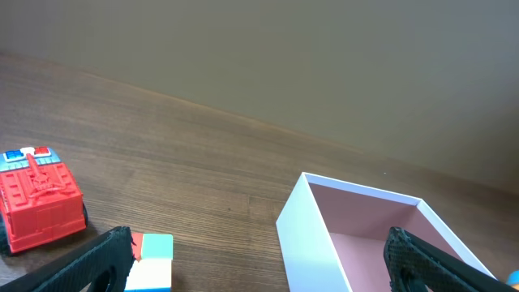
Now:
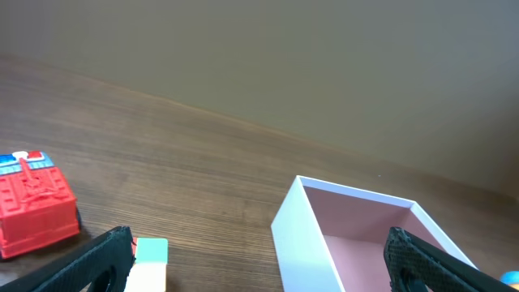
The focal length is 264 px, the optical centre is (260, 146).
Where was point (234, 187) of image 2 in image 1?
[239, 184]
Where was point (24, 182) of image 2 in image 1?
[32, 177]
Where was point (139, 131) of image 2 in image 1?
[144, 128]
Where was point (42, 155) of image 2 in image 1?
[49, 151]
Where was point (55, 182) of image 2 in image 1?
[62, 177]
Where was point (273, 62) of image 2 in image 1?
[278, 58]
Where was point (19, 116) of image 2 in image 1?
[25, 112]
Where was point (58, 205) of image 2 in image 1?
[65, 200]
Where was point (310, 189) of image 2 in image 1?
[315, 186]
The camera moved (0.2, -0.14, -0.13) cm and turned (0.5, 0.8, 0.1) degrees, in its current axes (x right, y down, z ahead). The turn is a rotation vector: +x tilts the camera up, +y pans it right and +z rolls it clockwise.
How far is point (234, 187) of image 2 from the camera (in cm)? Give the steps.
In image 1: (239, 184)
Lens distortion: small
Without the rotation = (239, 184) rotated by (-0.5, -0.8, -0.1) degrees = (235, 186)
Parallax in x = 235 - 234 = 1 px, too small to triangulate
Estimated depth ≈ 40.9 cm
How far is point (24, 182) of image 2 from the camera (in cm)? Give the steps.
In image 1: (32, 177)
Lens distortion: small
Without the rotation = (32, 177) rotated by (-0.5, -0.8, -0.1) degrees = (25, 180)
Parallax in y = 180 - 182 = -2 px, too small to triangulate
Estimated depth ≈ 21.0 cm
